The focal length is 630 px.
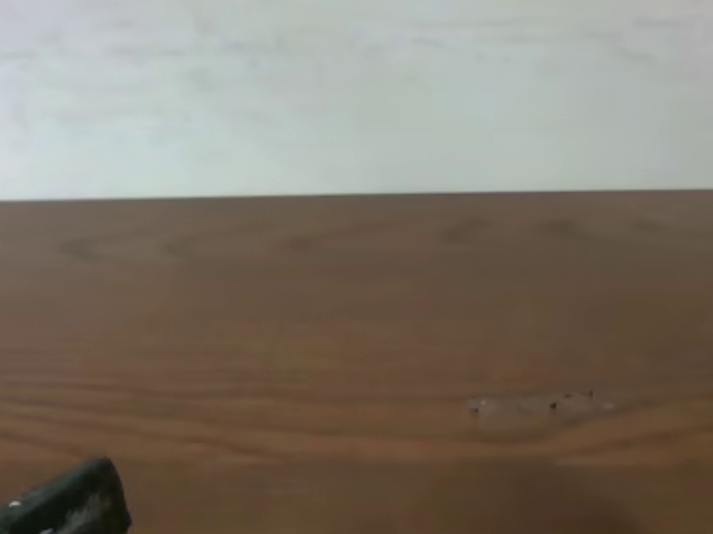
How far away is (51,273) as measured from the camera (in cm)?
54.0

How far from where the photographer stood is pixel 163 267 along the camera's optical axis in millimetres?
533

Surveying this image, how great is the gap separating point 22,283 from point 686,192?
1.925 ft

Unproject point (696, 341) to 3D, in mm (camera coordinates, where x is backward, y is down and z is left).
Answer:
(-379, 48, -218)

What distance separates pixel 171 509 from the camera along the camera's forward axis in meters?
0.31

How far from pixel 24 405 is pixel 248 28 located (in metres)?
0.36

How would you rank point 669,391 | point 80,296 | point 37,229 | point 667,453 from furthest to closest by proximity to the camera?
point 37,229 > point 80,296 > point 669,391 > point 667,453

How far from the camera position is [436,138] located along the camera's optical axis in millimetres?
595

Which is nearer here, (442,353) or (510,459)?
(510,459)

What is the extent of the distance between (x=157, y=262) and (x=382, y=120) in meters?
0.24

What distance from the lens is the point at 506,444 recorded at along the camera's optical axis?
32.2 cm

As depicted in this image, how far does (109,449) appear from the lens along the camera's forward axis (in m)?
0.35

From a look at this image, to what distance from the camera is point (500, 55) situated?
55.1cm

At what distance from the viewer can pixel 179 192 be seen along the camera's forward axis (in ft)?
2.16

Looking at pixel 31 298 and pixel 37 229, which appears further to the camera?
pixel 37 229

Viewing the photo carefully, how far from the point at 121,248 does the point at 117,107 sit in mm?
146

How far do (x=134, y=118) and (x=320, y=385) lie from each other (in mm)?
375

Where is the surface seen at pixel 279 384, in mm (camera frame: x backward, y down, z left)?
(-387, 71, 45)

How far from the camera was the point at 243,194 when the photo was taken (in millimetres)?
650

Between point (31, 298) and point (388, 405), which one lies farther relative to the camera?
point (31, 298)

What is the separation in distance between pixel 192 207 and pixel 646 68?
44.0 centimetres

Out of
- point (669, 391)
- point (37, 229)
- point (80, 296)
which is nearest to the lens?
point (669, 391)

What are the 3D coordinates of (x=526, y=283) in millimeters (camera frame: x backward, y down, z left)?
(-459, 12, -127)
